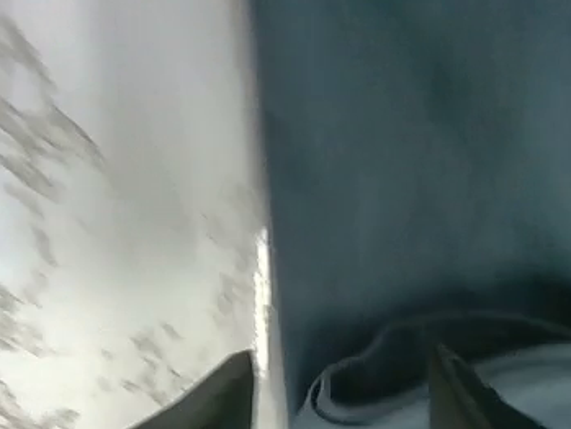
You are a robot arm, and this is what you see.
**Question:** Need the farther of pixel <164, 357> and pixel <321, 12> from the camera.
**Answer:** Pixel <164, 357>

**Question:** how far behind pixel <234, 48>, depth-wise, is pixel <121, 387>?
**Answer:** ~2.8 cm

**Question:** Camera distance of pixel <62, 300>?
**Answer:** ~17.0 cm

